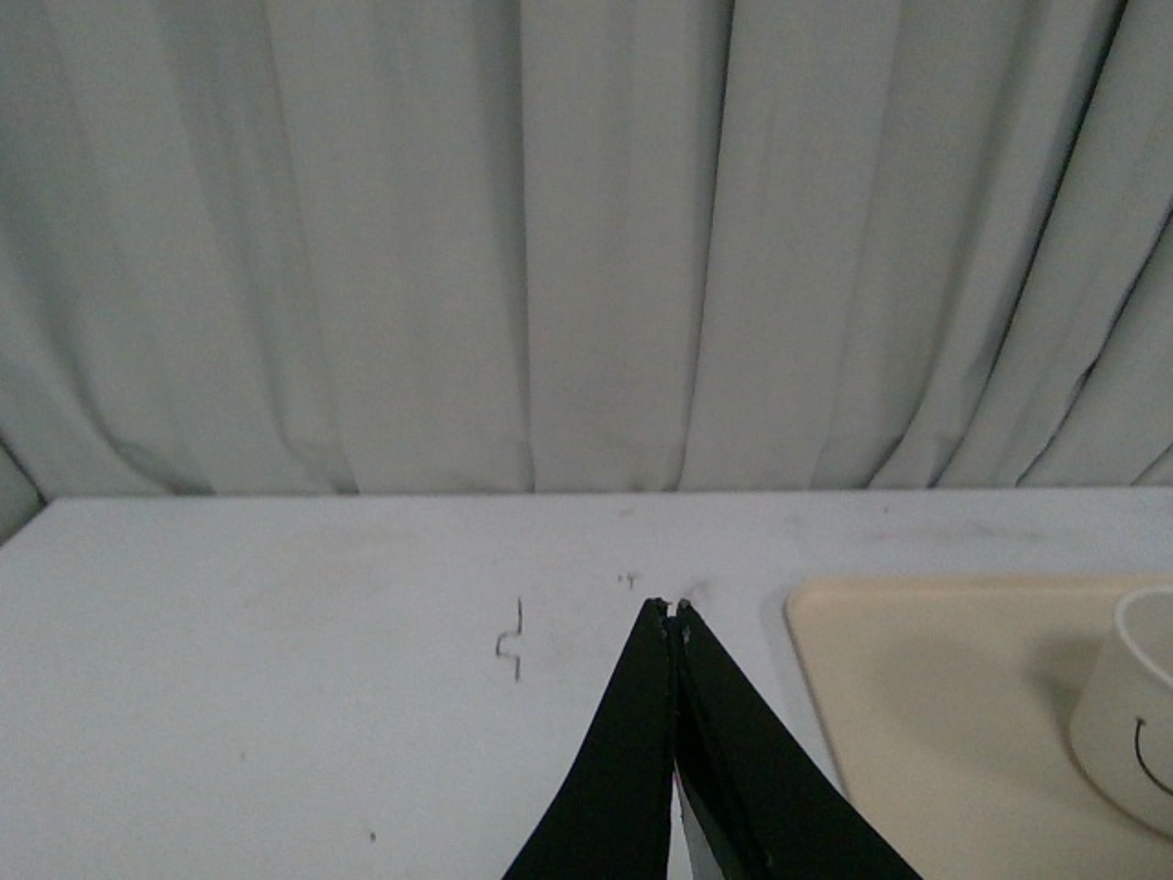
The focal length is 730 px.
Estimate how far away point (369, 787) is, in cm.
37.2
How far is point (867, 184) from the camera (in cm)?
45.3
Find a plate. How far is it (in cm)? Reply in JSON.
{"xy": [917, 704], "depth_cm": 41.8}
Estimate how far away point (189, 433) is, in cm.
55.5
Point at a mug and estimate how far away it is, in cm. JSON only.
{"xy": [1135, 712], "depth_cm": 33.6}
